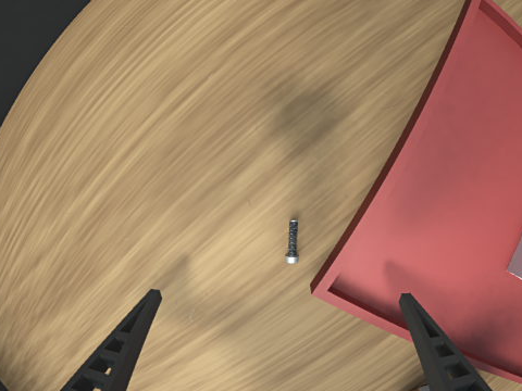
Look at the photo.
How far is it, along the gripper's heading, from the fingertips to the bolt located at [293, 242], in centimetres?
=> 3.9
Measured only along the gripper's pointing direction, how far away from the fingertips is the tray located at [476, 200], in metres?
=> 0.047
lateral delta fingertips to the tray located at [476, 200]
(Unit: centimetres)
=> right: 12.2
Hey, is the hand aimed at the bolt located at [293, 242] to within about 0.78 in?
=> yes
